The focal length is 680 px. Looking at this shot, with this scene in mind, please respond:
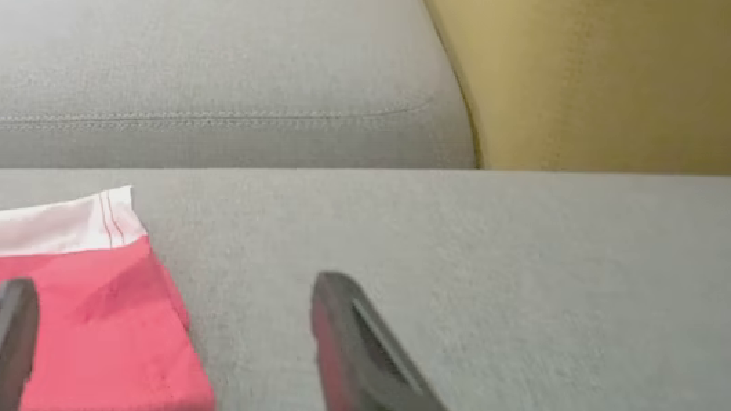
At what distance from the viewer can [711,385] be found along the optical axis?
257 millimetres

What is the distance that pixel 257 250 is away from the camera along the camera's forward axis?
30.4cm

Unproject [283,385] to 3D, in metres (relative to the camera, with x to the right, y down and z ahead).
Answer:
(-0.027, 0.062, 0.232)

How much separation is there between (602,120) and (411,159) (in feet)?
0.434

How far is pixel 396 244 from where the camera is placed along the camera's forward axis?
1.042ft

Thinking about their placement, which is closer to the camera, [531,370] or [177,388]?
[177,388]

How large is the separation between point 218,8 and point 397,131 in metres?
0.234

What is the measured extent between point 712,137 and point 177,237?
0.359m

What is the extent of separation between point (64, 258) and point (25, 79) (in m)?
0.380

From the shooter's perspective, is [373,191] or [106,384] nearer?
[106,384]

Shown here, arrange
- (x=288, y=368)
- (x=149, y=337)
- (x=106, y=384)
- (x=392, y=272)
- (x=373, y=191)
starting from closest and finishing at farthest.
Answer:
(x=106, y=384)
(x=149, y=337)
(x=288, y=368)
(x=392, y=272)
(x=373, y=191)

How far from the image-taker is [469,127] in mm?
618

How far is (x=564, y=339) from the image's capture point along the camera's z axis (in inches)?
10.62

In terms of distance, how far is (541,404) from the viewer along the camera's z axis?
0.786ft

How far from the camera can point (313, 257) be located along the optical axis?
0.994ft

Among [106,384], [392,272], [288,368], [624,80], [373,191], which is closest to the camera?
[106,384]

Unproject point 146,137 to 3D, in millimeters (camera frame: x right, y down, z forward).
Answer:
(-174, -57, 535)

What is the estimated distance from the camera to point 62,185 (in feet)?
1.203

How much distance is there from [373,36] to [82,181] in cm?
34.1

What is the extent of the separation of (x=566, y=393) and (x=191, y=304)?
13.5cm

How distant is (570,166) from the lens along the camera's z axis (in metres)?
0.529

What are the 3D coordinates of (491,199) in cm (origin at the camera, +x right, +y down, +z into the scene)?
(5.9, -0.2, 36.8)

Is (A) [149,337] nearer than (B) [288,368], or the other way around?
(A) [149,337]
